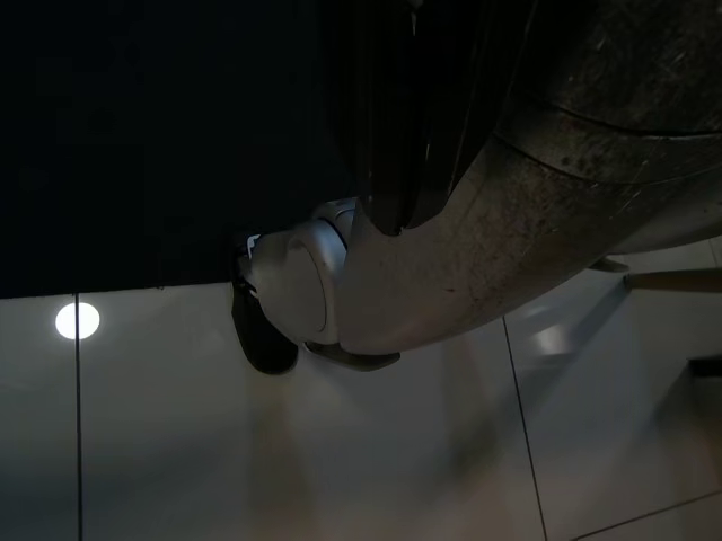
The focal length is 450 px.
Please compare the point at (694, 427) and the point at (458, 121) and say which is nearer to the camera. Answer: The point at (458, 121).
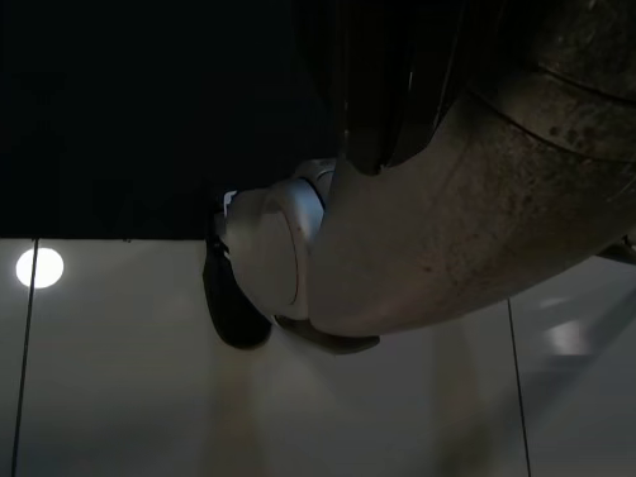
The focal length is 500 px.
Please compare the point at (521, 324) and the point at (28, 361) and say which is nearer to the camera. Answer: The point at (28, 361).
